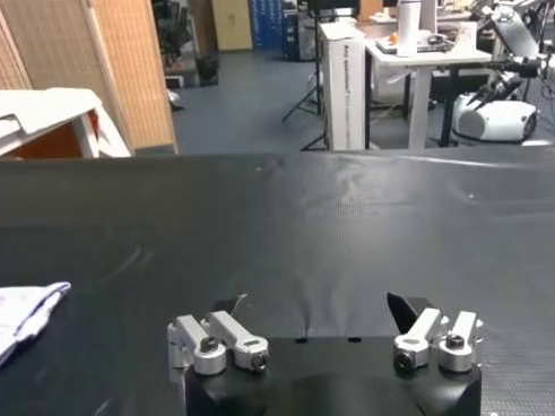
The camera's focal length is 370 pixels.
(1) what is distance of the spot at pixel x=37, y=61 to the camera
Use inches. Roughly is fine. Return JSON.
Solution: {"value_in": 83}
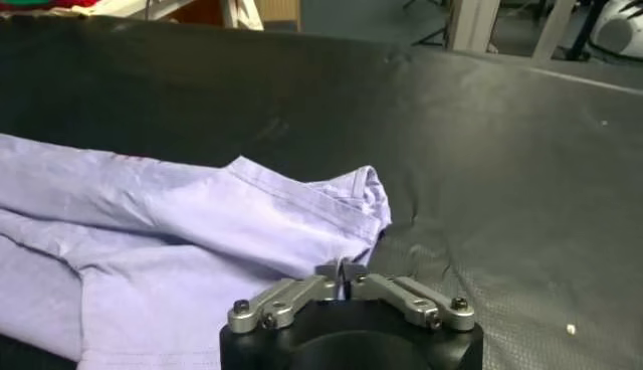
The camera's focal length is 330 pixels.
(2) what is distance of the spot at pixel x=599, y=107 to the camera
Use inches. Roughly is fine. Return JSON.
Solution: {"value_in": 16}
